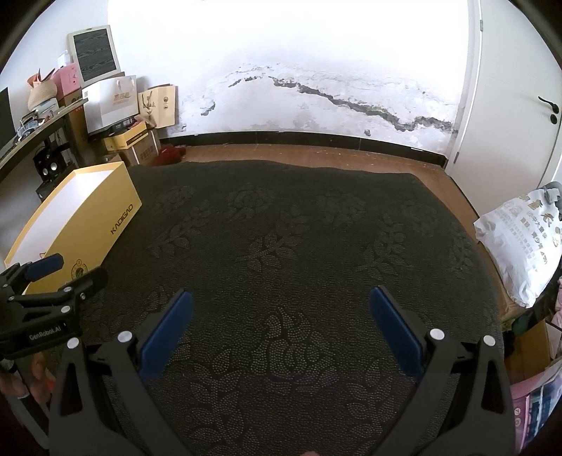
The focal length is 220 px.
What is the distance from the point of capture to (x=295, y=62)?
111.2cm

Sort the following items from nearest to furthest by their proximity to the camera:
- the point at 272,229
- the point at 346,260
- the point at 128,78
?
1. the point at 346,260
2. the point at 272,229
3. the point at 128,78

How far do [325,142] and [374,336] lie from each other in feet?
5.02

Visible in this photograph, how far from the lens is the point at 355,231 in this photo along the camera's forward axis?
327 mm

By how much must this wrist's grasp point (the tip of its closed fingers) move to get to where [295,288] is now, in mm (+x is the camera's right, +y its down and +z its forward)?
(14, 36, 131)

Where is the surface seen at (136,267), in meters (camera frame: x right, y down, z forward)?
(-0.227, 0.059, 0.275)

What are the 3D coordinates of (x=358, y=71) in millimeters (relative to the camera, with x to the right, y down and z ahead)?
(508, -1068, 1094)

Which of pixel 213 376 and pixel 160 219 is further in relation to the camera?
pixel 160 219

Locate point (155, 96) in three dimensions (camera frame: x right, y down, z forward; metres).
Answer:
(-0.942, -0.986, 1.151)

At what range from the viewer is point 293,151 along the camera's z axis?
1.48 metres

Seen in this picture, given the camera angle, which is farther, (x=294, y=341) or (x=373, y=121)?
(x=373, y=121)

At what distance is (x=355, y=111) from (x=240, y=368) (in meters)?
1.60

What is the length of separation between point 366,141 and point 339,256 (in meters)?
1.46

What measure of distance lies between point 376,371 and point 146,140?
170.9cm

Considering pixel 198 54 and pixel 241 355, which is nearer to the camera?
pixel 241 355

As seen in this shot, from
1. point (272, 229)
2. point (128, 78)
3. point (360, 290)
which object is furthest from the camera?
point (128, 78)

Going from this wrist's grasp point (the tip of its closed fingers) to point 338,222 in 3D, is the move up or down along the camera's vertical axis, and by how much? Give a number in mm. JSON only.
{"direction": "up", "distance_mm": 49}

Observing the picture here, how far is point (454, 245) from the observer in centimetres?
30.1

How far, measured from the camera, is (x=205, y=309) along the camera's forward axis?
238mm

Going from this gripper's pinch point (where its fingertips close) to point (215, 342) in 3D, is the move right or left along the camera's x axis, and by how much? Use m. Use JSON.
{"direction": "left", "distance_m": 0.077}

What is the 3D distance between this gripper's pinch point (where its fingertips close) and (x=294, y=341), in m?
0.12

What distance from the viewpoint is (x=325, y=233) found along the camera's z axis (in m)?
0.32

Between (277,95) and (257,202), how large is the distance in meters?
1.28

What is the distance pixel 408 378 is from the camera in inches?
6.60

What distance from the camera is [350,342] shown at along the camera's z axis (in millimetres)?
209

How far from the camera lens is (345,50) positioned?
1000 mm

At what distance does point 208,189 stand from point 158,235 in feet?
0.45
